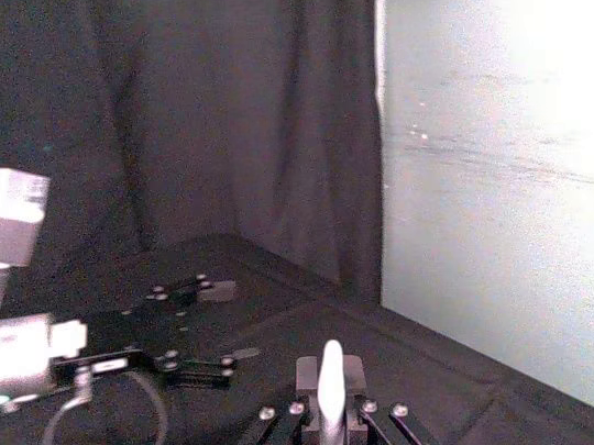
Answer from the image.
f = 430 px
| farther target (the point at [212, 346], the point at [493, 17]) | the point at [493, 17] |
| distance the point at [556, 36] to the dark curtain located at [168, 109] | 0.62 m |
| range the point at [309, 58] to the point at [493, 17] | 0.32 m |
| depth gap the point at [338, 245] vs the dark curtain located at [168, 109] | 0.20 m |
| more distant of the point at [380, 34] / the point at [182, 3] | the point at [380, 34] |
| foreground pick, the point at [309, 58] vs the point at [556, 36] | the point at [556, 36] |
